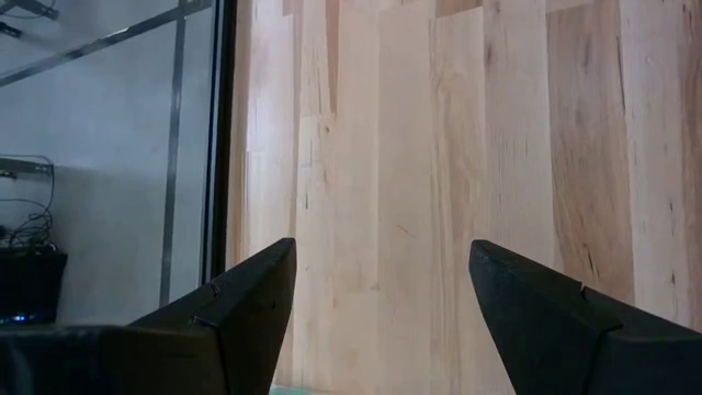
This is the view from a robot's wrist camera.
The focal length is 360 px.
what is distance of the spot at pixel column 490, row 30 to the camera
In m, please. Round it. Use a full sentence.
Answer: The camera depth at the spot at pixel column 490, row 30 is 0.28m.
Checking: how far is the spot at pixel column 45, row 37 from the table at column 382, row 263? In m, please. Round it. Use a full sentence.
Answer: The estimated distance from the table at column 382, row 263 to the spot at pixel column 45, row 37 is 3.46m.
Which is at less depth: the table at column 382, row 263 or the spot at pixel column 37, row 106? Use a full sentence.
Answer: Between the table at column 382, row 263 and the spot at pixel column 37, row 106, the one closer to the camera is the table at column 382, row 263.
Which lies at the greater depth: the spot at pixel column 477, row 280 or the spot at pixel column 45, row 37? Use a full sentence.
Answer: Of the spot at pixel column 477, row 280 and the spot at pixel column 45, row 37, the more remote from the camera is the spot at pixel column 45, row 37.
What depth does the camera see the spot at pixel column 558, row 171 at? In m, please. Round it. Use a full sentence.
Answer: The z-distance from the camera to the spot at pixel column 558, row 171 is 0.25m.
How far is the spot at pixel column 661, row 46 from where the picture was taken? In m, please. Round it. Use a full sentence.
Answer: From where the picture was taken, the spot at pixel column 661, row 46 is about 0.23m away.
